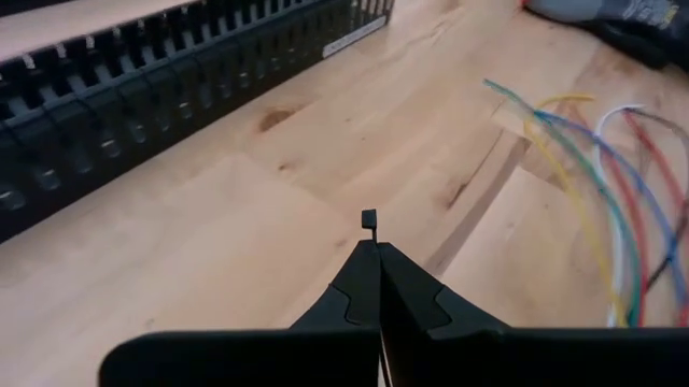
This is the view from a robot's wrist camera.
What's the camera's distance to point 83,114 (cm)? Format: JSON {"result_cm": 15.0}
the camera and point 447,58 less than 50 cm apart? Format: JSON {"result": true}
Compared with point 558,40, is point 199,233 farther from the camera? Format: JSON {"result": false}
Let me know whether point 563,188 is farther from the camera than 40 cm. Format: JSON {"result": false}
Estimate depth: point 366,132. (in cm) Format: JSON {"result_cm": 22.7}
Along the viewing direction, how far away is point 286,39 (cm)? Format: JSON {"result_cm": 23.1}
